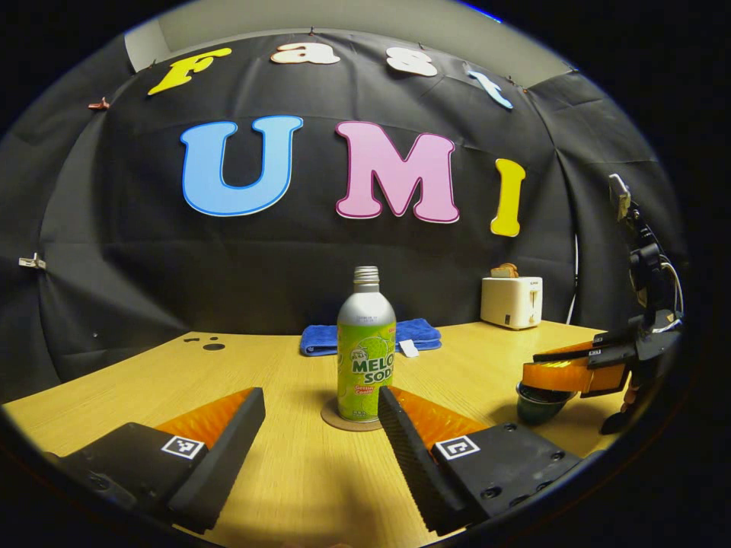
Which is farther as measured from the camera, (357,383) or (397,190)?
(397,190)

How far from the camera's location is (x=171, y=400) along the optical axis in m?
0.223

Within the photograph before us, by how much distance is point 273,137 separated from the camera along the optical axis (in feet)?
1.720

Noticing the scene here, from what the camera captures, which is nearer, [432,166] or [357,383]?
[357,383]

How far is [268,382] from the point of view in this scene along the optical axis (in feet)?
1.151

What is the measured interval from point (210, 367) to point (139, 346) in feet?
1.240

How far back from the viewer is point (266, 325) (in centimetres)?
61.4

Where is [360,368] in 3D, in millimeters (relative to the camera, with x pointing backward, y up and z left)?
(-239, -113, 2)

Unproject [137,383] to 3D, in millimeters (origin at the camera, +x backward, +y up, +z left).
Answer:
(-230, -216, 371)

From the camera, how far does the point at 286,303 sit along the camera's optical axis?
0.616 metres

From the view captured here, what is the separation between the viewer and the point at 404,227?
2.176 feet

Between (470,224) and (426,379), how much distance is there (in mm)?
555

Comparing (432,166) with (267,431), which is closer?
(267,431)

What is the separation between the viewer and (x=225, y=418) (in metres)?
0.088

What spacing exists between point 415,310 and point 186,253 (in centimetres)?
68.4

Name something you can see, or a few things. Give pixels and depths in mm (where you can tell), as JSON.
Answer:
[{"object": "teacup", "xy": [537, 403]}, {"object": "coaster", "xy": [340, 423], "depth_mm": 243}, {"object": "water bottle", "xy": [366, 343]}]

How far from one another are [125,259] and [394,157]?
33.94 inches

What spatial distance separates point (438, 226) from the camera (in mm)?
689
